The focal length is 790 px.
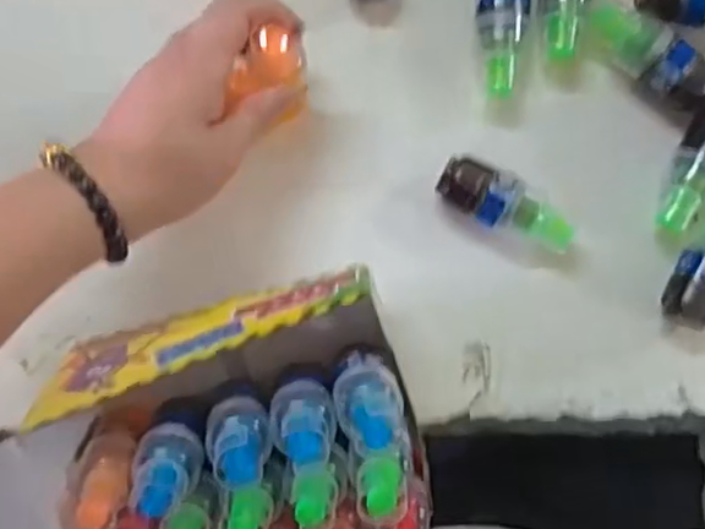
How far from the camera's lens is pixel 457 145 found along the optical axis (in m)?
0.448

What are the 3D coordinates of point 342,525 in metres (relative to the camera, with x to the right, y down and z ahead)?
(-0.005, 0.129, 0.388)

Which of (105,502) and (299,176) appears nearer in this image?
(105,502)

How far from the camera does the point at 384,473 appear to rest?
0.371m

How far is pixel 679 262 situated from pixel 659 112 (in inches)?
3.34

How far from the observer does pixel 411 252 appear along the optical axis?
44.9 centimetres

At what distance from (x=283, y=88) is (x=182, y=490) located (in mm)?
198

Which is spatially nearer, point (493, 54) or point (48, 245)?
point (48, 245)

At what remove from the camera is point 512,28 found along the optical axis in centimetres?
42.8

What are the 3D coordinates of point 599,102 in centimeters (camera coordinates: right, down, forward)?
(13.9, -9.1, 44.0)

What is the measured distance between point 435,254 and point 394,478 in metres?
0.134

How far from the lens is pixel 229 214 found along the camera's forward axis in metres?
0.450

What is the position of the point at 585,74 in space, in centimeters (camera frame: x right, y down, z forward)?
(13.3, -10.8, 44.5)

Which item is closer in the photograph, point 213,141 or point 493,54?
point 213,141

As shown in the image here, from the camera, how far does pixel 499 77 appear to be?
432 millimetres

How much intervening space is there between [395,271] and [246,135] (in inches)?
4.93

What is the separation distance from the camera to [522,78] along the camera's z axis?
444mm

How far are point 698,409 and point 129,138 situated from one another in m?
0.331

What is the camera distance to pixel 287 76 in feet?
1.271

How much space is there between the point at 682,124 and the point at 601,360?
139 millimetres

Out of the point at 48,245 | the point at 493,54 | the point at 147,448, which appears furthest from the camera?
the point at 493,54

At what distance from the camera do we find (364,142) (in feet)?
1.477

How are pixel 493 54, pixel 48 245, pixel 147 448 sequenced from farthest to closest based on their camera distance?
pixel 493 54 → pixel 147 448 → pixel 48 245
